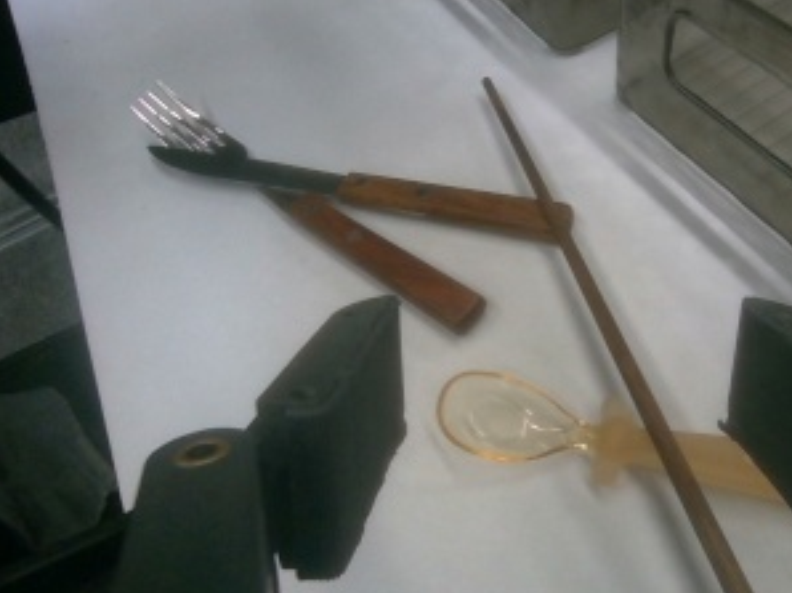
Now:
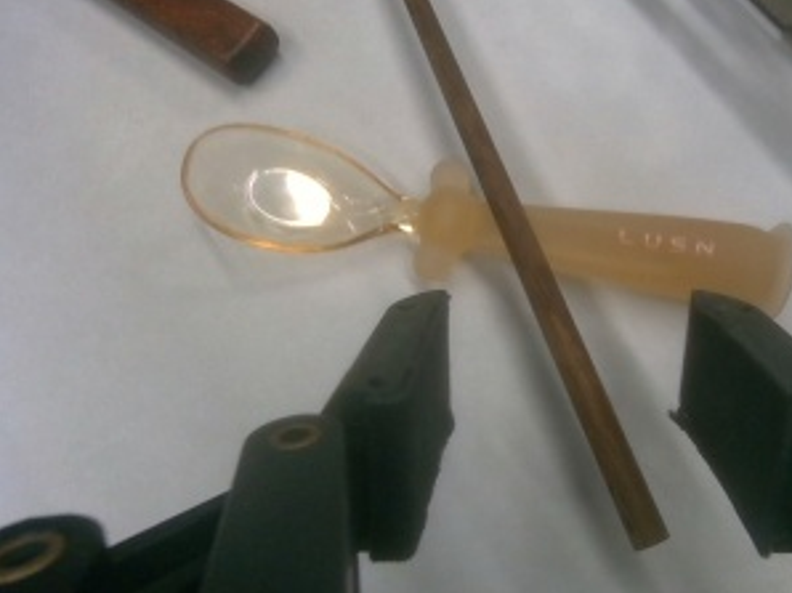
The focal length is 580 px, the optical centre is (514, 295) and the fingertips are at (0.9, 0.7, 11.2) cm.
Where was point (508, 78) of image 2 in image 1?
[649, 331]
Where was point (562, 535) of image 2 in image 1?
out of view
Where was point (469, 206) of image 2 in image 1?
[631, 431]
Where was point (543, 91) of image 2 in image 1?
[675, 341]
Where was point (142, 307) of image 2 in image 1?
[395, 498]
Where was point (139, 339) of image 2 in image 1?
[392, 521]
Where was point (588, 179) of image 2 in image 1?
[713, 407]
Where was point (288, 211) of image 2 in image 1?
[500, 431]
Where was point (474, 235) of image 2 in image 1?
[634, 452]
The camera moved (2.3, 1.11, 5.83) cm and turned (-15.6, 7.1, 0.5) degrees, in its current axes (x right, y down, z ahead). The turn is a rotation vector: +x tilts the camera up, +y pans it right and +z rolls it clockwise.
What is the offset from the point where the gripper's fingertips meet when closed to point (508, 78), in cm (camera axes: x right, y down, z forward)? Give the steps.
Match in image 1: (649, 331)
Lens distortion: small
Without the rotation = (649, 331) rotated by (15.6, -7.1, -0.5) degrees = (576, 171)
Shift in y = 171 - 78 = 93 px
Pixels from centre = 171 - 295 = -124 px
Depth = (focal length * move down - pixels from centre * move ahead) / shift = (580 * 1.11 - (-124) * 5.83) / 93 = (643.8 - (-722.92)) / 93 = 1366.72 / 93 = 14.7 cm
Right of the camera = (x - centre x) * depth / focal length = (508 - 514) * 14.7 / 580 = -0.2 cm
Down from the camera = (y - centre y) * depth / focal length = (78 - 295) * 14.7 / 580 = -5.5 cm
From the fingertips = (right, down, depth) - fingertips = (-0.2, -5.5, 14.7) - (0.9, 0.7, 11.2) = (-1.1, -6.2, 3.5) cm
Would closing now pinch that exact spot? no
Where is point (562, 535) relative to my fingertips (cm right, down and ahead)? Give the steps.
Match in image 1: out of view, so can't triangulate
Depth by eye: about 11.9 cm
Right of the camera = (x - centre x) * depth / focal length = (562 - 514) * 11.9 / 580 = 1.0 cm
Down from the camera = (y - centre y) * depth / focal length = (535 - 295) * 11.9 / 580 = 4.9 cm
From the fingertips = (right, down, depth) - fingertips = (1.0, 4.9, 11.9) - (0.9, 0.7, 11.2) = (0.1, 4.2, 0.7) cm
Would closing now pinch that exact spot? no
